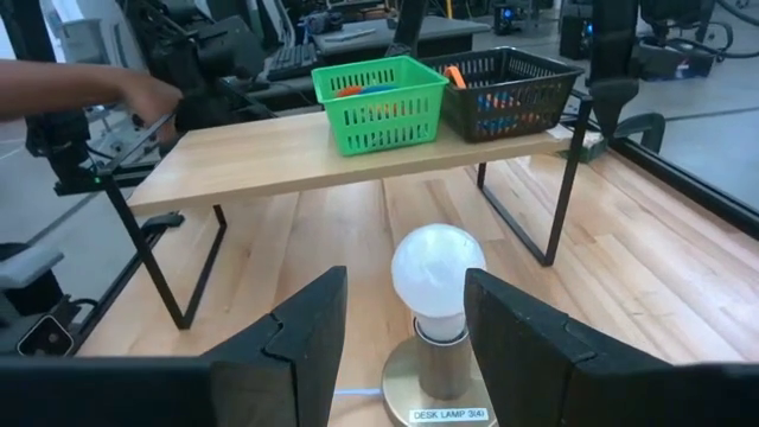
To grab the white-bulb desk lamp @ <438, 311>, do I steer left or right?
right
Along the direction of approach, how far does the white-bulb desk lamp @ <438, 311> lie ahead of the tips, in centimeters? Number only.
9.6
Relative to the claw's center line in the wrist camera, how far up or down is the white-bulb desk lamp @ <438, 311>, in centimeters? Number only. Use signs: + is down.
7.6
